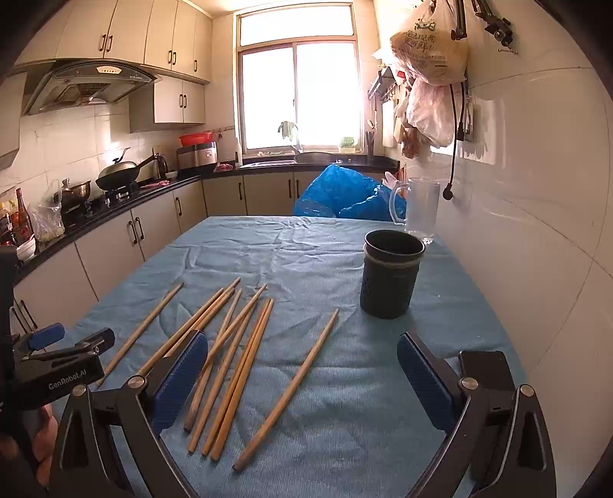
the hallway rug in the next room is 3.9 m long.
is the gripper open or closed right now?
the gripper is open, with its jaws spread wide apart.
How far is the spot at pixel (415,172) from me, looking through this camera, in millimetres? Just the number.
967
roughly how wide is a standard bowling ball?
about 22 cm across
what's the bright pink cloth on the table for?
the cloth on the table is actually blue, not pink, and it's just covering the tabletop.
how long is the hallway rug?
the hallway rug is 3.9 m long.
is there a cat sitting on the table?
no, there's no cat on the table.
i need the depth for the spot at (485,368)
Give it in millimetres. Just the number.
190
